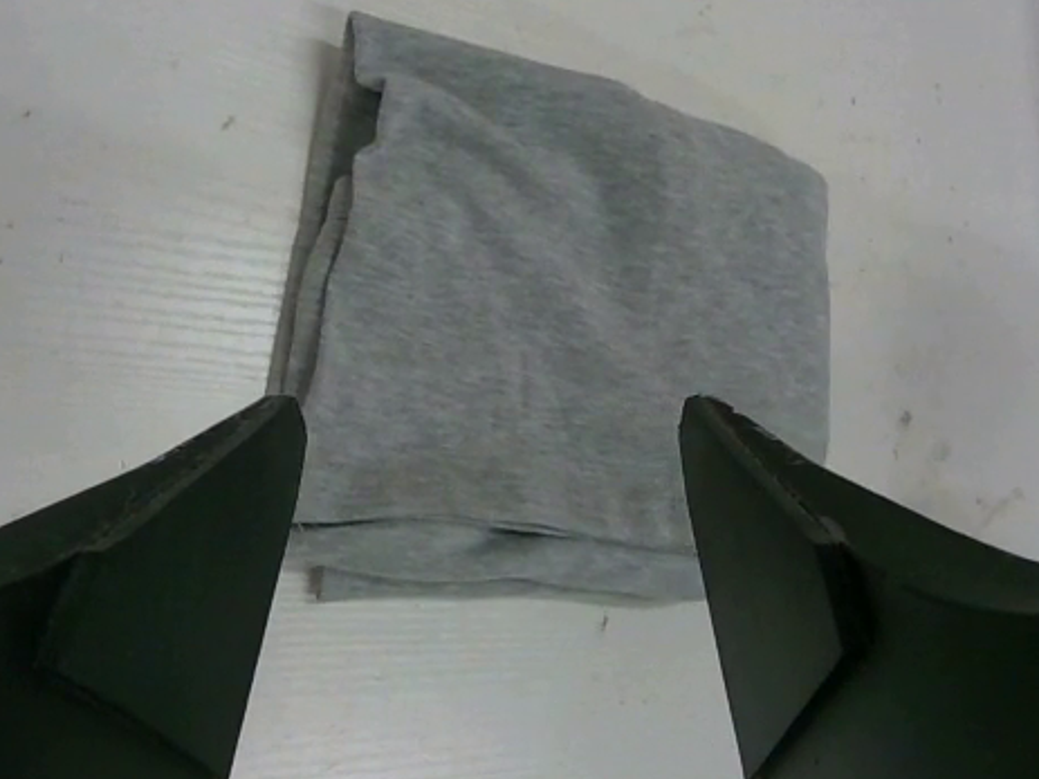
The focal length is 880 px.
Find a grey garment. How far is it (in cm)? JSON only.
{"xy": [539, 257], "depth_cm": 29.5}
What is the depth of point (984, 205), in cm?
48.5
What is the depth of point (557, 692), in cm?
30.3
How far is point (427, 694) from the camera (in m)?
0.28
